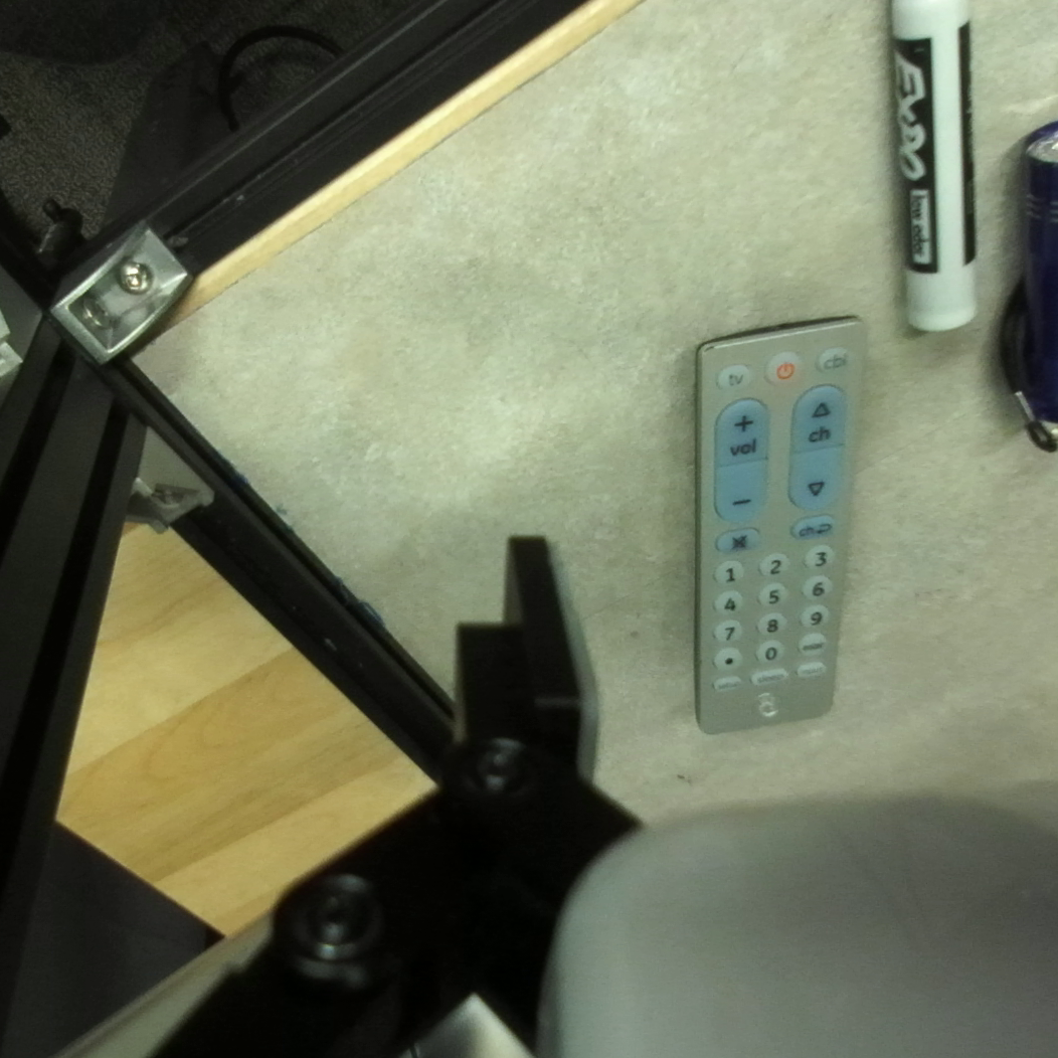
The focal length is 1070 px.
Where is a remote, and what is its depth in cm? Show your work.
Position in the image: (776, 533)
Opposite edges: (696, 525), (848, 525)
Size in pixels = 848 - 696 = 152 px
Physical size ≈ 4.9 cm
Depth = focal length · physical size / size in pixels = 1070 · 4.9 / 152 = 34.5 cm
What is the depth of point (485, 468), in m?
0.34
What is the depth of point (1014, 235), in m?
0.31
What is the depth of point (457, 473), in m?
0.34
